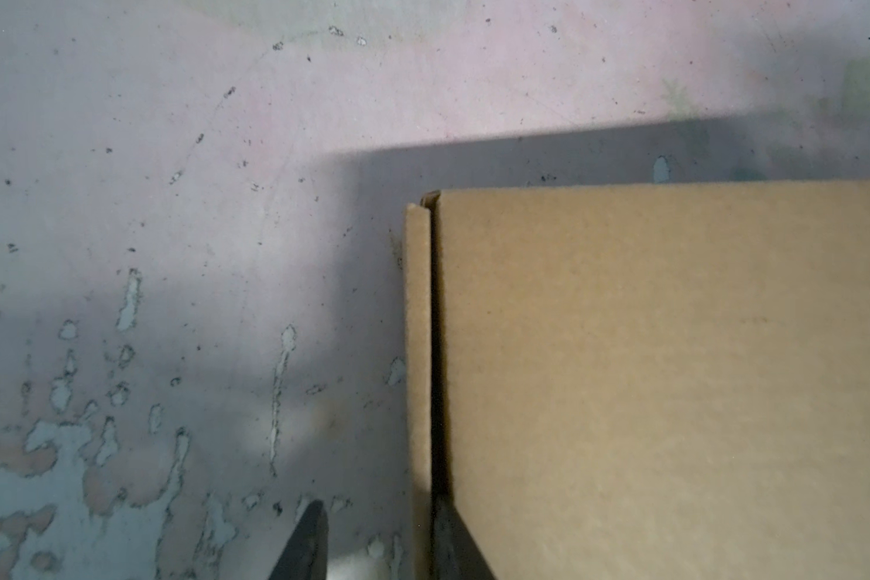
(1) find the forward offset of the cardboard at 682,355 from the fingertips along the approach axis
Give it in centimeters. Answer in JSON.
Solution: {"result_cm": 3.3}
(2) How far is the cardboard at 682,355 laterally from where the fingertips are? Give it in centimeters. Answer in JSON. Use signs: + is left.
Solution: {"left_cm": -9.1}
